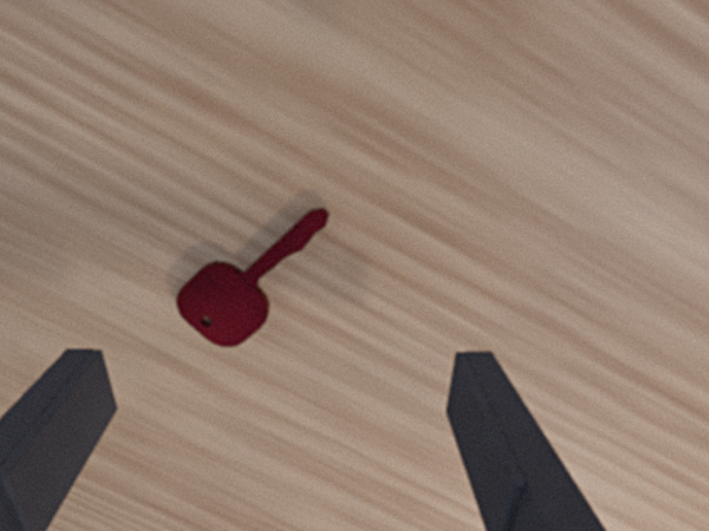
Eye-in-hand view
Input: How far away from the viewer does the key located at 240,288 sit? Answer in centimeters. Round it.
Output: 14 centimeters
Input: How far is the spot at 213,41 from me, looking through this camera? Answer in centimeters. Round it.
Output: 11 centimeters
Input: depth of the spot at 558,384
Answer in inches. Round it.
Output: 6 inches
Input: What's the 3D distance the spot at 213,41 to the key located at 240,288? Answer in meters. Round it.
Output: 0.07 meters
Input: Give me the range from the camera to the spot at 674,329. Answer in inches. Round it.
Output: 5 inches
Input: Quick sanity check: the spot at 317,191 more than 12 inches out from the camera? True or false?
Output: false
